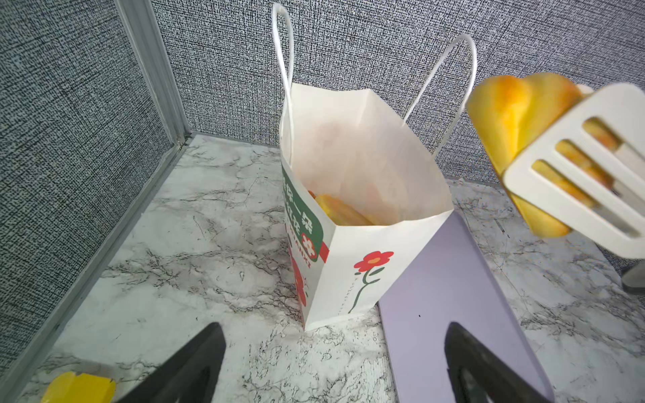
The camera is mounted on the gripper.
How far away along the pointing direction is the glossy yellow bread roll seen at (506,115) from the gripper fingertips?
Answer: 0.056 meters
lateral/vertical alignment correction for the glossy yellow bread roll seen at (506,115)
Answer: 0.087 meters right / 0.075 meters up
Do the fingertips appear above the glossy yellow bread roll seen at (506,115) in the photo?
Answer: no
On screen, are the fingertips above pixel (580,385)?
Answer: yes
